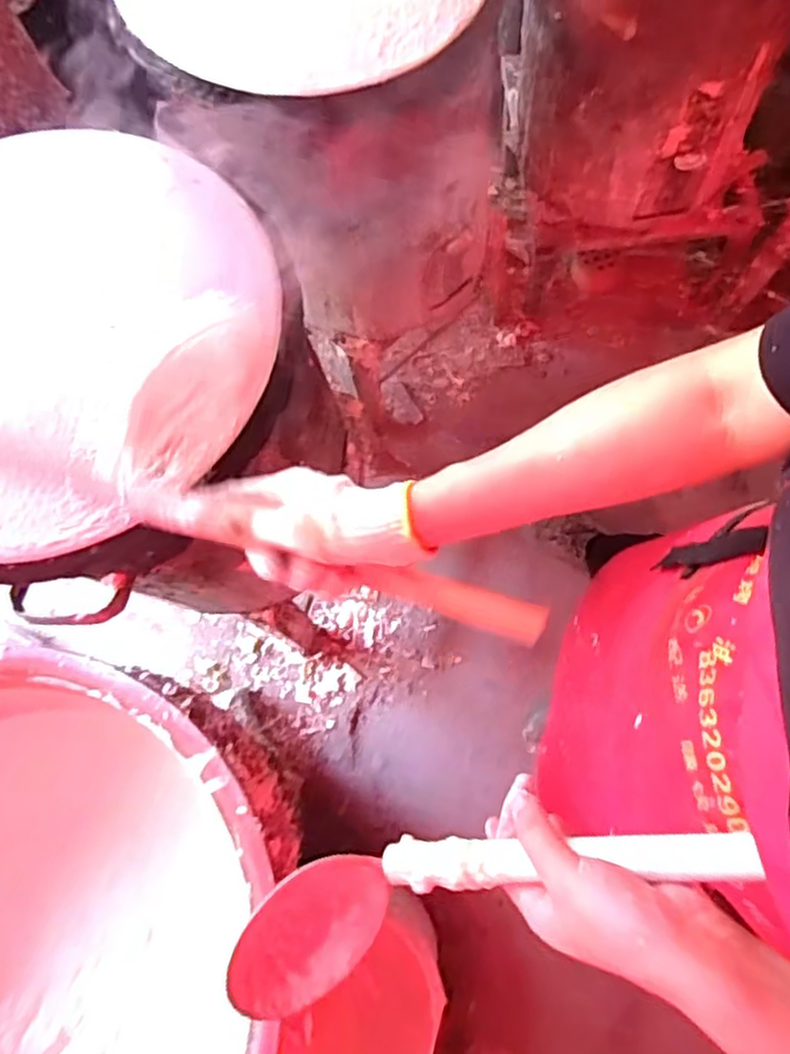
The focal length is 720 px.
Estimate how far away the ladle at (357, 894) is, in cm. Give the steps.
Endpoints: (227, 986), (751, 833)
True size ≈ 29.4 cm
Size in pixels = sqrt((751 - 227)^2 + (986 - 833)^2) = 546 px
Depth = focal length * true size / size in pixels = 720 * 29.4 / 546 = 38.8 cm
